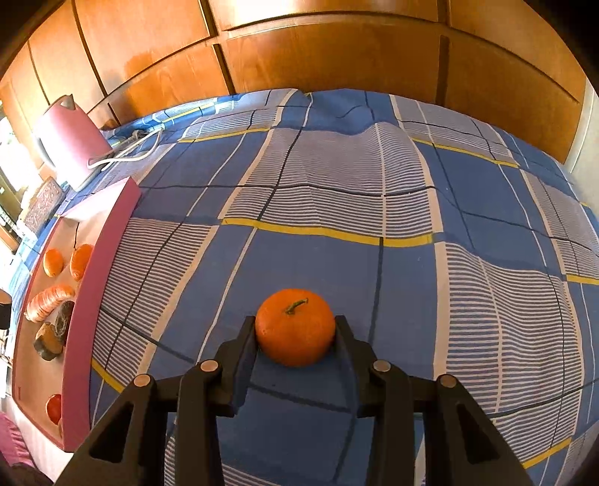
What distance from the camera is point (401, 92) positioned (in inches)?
11.29

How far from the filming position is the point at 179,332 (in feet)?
0.435

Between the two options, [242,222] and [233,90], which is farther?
[233,90]

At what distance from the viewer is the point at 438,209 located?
0.455ft

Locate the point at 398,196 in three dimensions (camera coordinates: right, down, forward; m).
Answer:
(0.083, -0.051, 0.166)

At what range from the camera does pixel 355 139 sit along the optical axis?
0.224 meters

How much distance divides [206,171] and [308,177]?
4.85 inches

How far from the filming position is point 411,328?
0.371ft

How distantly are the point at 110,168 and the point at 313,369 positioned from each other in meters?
0.528

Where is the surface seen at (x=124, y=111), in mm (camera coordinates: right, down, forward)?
(-455, -397, 386)

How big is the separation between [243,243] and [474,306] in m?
0.165

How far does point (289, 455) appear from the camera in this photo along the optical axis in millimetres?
85

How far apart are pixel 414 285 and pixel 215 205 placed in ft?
0.582

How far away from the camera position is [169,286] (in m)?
0.155

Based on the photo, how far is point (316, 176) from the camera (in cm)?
19.9

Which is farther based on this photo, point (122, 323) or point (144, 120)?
point (144, 120)

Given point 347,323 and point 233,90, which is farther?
point 233,90
